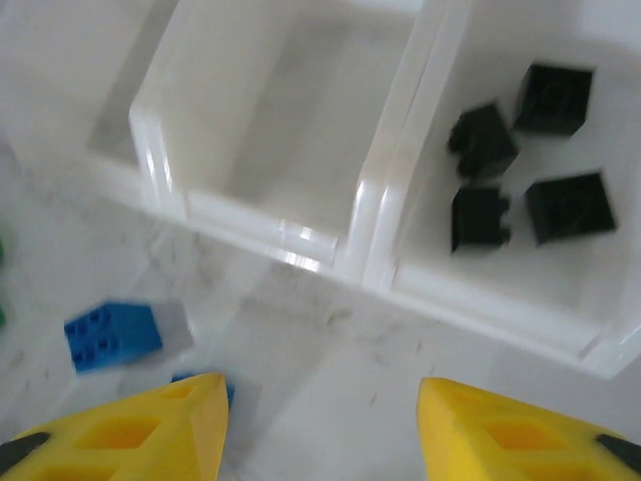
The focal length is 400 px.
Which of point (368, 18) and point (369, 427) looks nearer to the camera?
point (369, 427)

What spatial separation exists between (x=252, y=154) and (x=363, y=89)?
0.08 metres

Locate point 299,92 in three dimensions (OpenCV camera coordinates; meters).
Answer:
(-0.014, -0.102, 0.265)

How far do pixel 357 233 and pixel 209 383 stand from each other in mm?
113

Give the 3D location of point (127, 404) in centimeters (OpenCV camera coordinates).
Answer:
(-3.6, 3.0, 7.4)

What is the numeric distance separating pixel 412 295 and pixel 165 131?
148 mm

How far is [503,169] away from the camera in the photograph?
21.5cm

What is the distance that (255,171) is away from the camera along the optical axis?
0.26m

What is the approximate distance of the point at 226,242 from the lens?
25.6 cm

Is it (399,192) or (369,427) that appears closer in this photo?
(399,192)

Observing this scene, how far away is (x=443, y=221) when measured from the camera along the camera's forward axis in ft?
0.75

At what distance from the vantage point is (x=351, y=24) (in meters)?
0.27

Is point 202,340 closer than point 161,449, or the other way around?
point 161,449

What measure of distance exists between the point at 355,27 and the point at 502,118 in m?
0.12

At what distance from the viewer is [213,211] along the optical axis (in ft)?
0.71

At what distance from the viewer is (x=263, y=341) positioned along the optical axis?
0.24 metres

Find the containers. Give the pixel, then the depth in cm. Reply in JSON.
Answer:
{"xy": [300, 241], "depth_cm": 20.3}

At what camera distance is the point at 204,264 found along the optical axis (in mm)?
256
